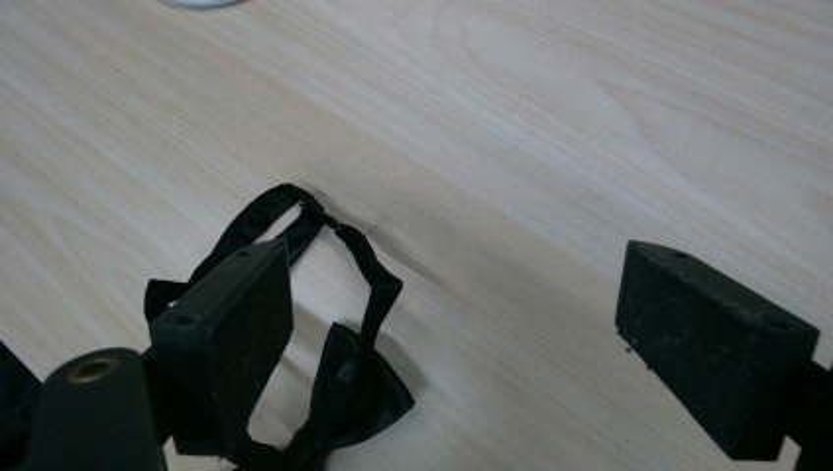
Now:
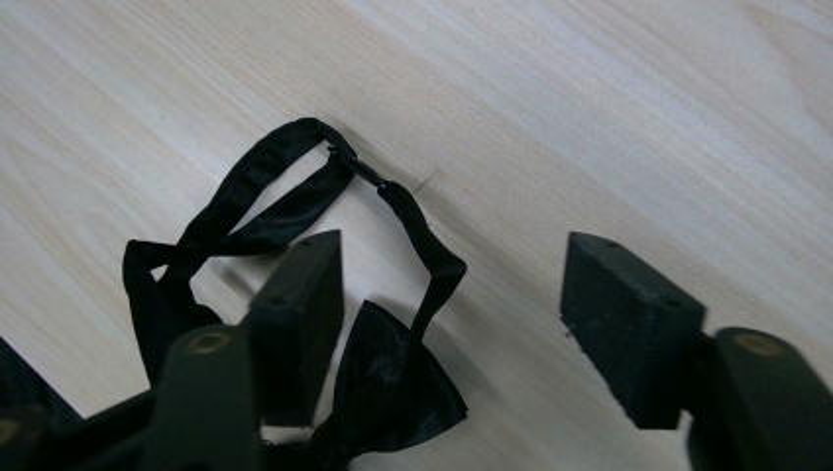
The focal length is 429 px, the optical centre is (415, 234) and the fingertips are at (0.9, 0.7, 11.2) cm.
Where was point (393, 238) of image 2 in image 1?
[352, 270]
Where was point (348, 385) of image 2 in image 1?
[321, 391]
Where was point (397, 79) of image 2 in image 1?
[354, 151]
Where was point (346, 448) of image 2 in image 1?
[319, 442]
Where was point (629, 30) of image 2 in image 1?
[520, 104]
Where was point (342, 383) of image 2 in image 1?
[317, 391]
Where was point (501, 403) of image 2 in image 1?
[447, 400]
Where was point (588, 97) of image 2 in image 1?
[495, 153]
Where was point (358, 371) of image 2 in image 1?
[330, 380]
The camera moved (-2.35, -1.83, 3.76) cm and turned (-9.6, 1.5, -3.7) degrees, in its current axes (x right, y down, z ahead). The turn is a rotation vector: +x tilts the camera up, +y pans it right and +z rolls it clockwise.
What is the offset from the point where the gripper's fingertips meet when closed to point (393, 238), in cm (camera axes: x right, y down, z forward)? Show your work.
In image 1: (352, 270)
Lens distortion: small
Corrected for the turn = (352, 270) rotated by (9.6, -1.5, 3.7) degrees = (341, 193)
Shift in x = 341 - 393 = -52 px
Pixels from centre = 341 - 415 = -74 px
Depth = (focal length * move right - pixels from centre * move ahead) / shift = (429 * (-2.35) - (-74) * 3.76) / (-52) = (-1008.15 - (-278.24)) / (-52) = -729.91 / (-52) = 14.0 cm
Right of the camera = (x - centre x) * depth / focal length = (393 - 415) * 14.0 / 429 = -0.7 cm
Down from the camera = (y - centre y) * depth / focal length = (238 - 234) * 14.0 / 429 = 0.1 cm
From the fingertips = (right, down, depth) - fingertips = (-0.7, 0.1, 14.0) - (0.9, 0.7, 11.2) = (-1.6, -0.6, 2.8) cm
Would closing now pinch that exact spot? no
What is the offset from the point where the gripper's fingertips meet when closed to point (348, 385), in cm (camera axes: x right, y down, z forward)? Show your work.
In image 1: (321, 391)
Lens distortion: small
Corrected for the turn = (321, 391) rotated by (9.6, -1.5, 3.7) degrees = (306, 308)
Shift in y = 308 - 385 = -77 px
Pixels from centre = 308 - 234 = 74 px
Depth = (focal length * move down - pixels from centre * move ahead) / shift = (429 * (-1.83) - 74 * 3.76) / (-77) = (-785.07 - 278.24) / (-77) = -1063.31 / (-77) = 13.8 cm
Right of the camera = (x - centre x) * depth / focal length = (348 - 415) * 13.8 / 429 = -2.2 cm
Down from the camera = (y - centre y) * depth / focal length = (385 - 234) * 13.8 / 429 = 4.9 cm
From the fingertips = (right, down, depth) - fingertips = (-2.2, 4.9, 13.8) - (0.9, 0.7, 11.2) = (-3.1, 4.2, 2.6) cm
Would closing now pinch that exact spot? no
